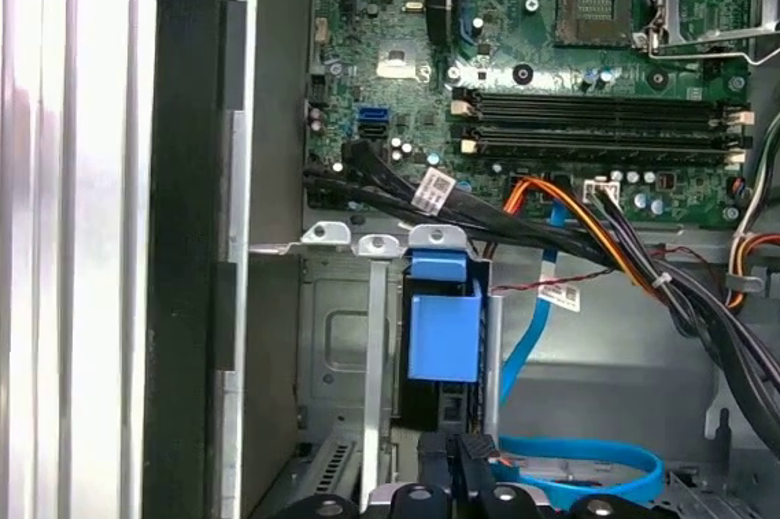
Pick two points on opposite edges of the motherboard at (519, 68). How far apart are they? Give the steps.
True size ~ 24.2 cm
Opposite edges: (312, 67), (748, 70)
Size in the image = sqrt((748 - 312)**2 + (70 - 67)**2) = 436 px
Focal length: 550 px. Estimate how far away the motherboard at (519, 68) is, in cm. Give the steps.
Distance = focal length * true size / size in the image = 550 * 24.2 / 436 = 30.5 cm
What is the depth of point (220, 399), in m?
0.158
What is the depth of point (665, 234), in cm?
30.8
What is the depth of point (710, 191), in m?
0.301
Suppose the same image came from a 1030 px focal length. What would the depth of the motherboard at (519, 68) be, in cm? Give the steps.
Distance = focal length * true size / size in the image = 1030 * 24.2 / 436 = 57.2 cm
